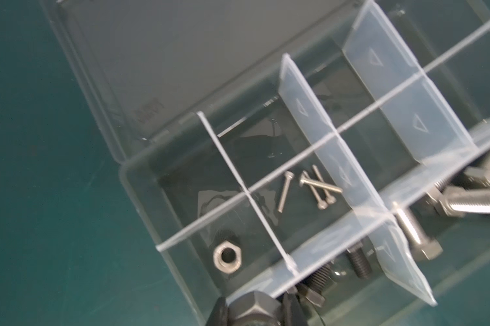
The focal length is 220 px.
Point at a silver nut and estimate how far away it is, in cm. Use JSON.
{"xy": [228, 253], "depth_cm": 19.9}
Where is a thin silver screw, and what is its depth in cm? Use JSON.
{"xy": [280, 206], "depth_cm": 19.8}
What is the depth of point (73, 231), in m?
0.210
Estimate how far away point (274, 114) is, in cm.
20.7
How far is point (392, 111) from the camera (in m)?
0.192
